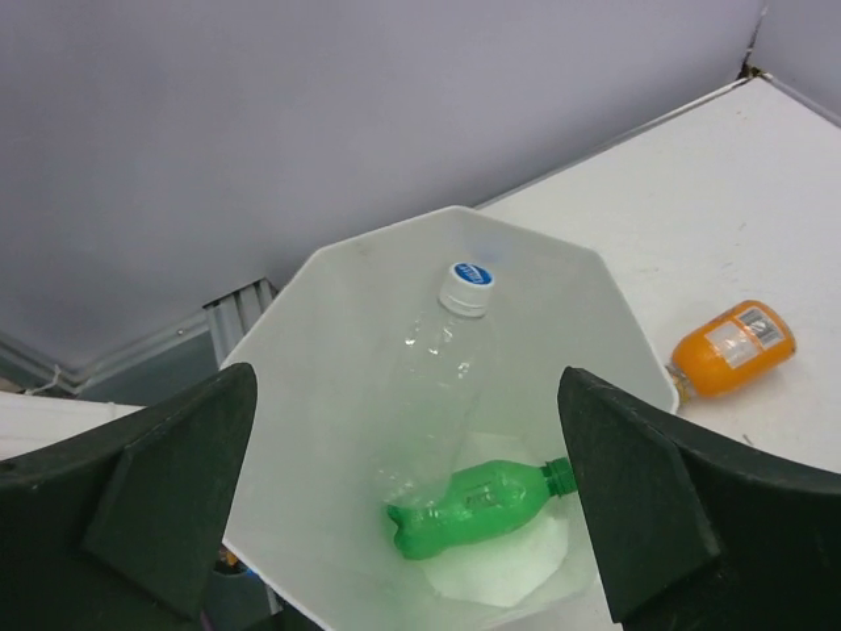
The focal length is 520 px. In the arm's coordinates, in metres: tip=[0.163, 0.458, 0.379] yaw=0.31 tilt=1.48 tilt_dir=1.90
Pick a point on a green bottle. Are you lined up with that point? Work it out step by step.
Green bottle: at (480, 510)
Where the gripper would land if lowered vertically: (506, 576)
Gap right in the image: about -0.013 m
Gap up in the image: about 0.039 m
Image right, in the arm's axes = (cos(yaw), sin(yaw)) = (cos(0.31), sin(0.31)) = (0.952, 0.305)
Image up, in the arm's axes = (-sin(yaw), cos(yaw)) = (-0.305, 0.952)
Move = gap right * image right + gap up * image up = -0.013 * (0.952, 0.305) + 0.039 * (-0.305, 0.952) = (-0.024, 0.033) m
Target = tip + move = (0.163, 0.458) + (-0.024, 0.033) = (0.139, 0.491) m
Distance to move = sqrt((-0.024)^2 + 0.033^2) = 0.041 m
Lined up (within 0.02 m)? 0.041 >= 0.02, so no
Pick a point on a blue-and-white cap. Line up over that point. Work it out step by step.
Blue-and-white cap: at (465, 289)
Where the gripper would land if lowered vertically: (506, 576)
Gap right in the image: about 0.003 m
Gap up in the image: about 0.141 m
Image right, in the arm's axes = (cos(yaw), sin(yaw)) = (cos(0.31), sin(0.31)) = (0.952, 0.305)
Image up, in the arm's axes = (-sin(yaw), cos(yaw)) = (-0.305, 0.952)
Move = gap right * image right + gap up * image up = 0.003 * (0.952, 0.305) + 0.141 * (-0.305, 0.952) = (-0.040, 0.135) m
Target = tip + move = (0.163, 0.458) + (-0.040, 0.135) = (0.123, 0.593) m
Distance to move = sqrt((-0.040)^2 + 0.135^2) = 0.141 m
Already lined up (within 0.02 m)? 0.141 >= 0.02, so no
